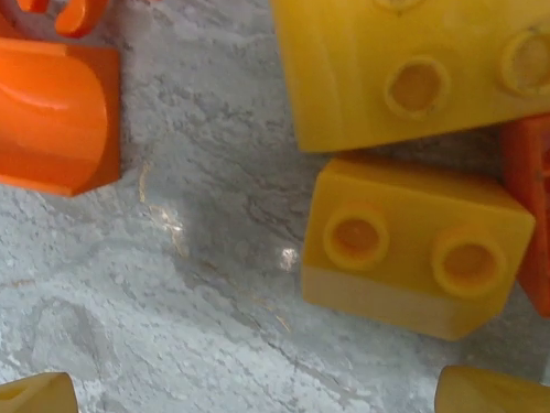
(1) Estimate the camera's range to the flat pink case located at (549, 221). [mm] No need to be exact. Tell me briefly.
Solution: I don't see a flat pink case.
(2) Where in the image do you see a two-stud yellow brick, and how far from the camera (in mm)?
Solution: (416, 245), 70 mm
